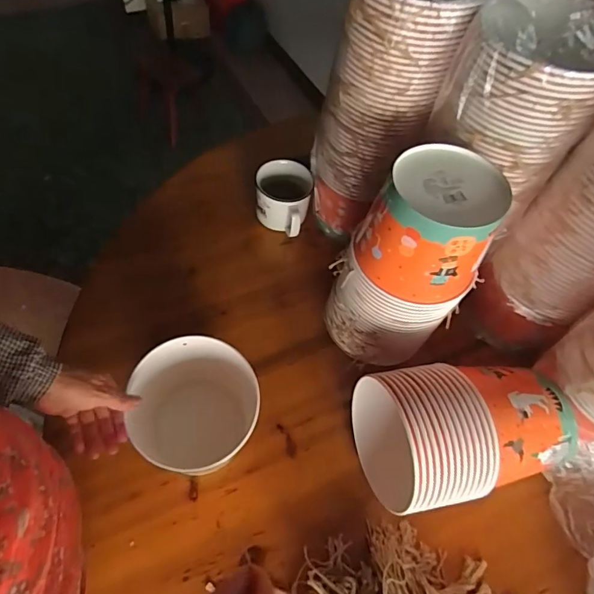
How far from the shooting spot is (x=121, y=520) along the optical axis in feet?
1.900

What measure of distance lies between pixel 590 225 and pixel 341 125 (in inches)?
13.24

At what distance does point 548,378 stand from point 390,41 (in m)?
0.474

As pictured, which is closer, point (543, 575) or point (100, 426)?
point (100, 426)

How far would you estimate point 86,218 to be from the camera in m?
1.750

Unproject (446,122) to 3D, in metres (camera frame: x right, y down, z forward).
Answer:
(0.180, -0.215, 0.543)

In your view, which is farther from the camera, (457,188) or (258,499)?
(258,499)

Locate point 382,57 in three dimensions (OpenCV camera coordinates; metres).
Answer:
(0.102, -0.296, 0.533)

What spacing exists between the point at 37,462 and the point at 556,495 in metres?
0.663

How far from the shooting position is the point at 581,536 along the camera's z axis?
2.108ft

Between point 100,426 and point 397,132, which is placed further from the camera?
point 397,132

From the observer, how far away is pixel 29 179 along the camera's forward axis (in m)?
1.765

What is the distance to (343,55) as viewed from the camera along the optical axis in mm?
579

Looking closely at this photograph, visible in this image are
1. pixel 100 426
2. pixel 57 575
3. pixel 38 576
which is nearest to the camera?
pixel 38 576

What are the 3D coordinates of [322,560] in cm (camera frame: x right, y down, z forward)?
(2.9, 33.1, 58.1)

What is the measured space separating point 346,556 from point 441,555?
0.125m

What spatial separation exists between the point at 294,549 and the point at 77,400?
13.34 inches

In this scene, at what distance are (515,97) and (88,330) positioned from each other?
67.0cm

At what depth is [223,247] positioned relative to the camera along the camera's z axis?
2.741ft

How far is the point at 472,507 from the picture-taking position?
2.123 ft

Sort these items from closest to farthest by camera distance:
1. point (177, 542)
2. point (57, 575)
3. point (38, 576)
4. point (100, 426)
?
point (38, 576) → point (57, 575) → point (100, 426) → point (177, 542)

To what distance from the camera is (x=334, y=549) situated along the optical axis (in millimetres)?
588

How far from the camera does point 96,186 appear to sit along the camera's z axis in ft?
5.896
